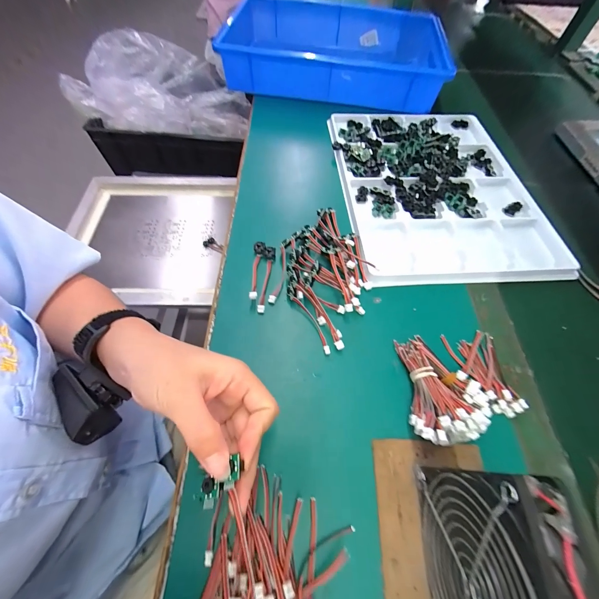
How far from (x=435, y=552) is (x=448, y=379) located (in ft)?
0.445

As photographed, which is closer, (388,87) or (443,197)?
(443,197)

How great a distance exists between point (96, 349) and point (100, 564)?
0.855 feet

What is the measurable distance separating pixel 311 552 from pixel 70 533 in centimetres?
21.2

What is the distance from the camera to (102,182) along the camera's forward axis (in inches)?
30.73

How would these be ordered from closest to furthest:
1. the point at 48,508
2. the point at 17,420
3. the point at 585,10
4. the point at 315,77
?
1. the point at 17,420
2. the point at 48,508
3. the point at 315,77
4. the point at 585,10

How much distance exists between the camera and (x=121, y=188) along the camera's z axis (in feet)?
2.561

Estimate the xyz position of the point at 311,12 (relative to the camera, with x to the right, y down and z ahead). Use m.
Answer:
(0.029, -0.676, 0.645)

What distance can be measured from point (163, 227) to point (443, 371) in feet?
2.385

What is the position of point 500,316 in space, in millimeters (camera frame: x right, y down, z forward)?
(241, 20, 327)

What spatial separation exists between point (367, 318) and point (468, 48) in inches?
46.33

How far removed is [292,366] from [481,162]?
18.79 inches

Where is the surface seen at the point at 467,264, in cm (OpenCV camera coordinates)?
(21.3, -4.5, 34.7)

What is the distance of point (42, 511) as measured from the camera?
0.656ft

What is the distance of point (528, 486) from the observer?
0.456ft

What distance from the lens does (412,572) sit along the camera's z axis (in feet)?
0.687

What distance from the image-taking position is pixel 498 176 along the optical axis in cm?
44.3

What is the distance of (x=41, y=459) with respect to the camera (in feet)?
0.626

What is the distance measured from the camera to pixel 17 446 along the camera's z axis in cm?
17.9

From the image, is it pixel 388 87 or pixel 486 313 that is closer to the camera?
pixel 486 313

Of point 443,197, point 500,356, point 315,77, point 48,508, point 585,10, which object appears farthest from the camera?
point 585,10

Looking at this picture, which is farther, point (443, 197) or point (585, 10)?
point (585, 10)

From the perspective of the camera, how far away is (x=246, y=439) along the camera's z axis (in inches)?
6.92
